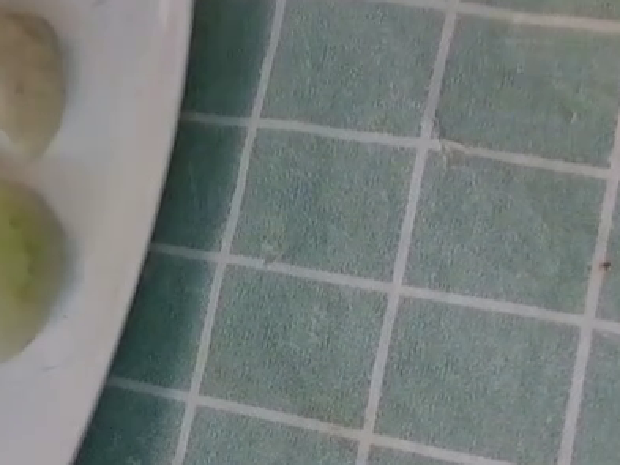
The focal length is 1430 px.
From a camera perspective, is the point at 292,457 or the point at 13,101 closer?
the point at 292,457

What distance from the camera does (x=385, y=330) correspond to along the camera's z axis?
0.384m

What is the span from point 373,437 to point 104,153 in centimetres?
11.0

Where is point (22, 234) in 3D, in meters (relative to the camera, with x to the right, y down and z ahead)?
(-0.081, 0.000, 0.399)

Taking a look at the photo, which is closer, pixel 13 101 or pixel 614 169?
pixel 614 169

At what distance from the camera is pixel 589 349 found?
1.225ft

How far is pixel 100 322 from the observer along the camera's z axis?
0.390 metres

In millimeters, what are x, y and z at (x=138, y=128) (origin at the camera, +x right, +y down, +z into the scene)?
(-48, -29, 401)

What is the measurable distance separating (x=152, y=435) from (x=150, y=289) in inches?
1.62

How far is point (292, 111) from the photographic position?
40.5 centimetres

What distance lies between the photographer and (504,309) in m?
0.380

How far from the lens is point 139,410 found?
15.43 inches

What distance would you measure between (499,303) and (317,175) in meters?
0.059

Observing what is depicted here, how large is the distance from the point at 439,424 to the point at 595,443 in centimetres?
3.7

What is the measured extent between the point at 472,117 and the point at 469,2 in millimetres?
33

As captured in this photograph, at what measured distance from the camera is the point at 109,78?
41.3 centimetres

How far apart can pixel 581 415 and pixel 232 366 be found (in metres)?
0.089

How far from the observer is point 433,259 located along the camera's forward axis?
387 millimetres

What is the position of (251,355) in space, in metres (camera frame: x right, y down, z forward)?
(-0.016, 0.033, 0.389)

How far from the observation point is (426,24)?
404mm
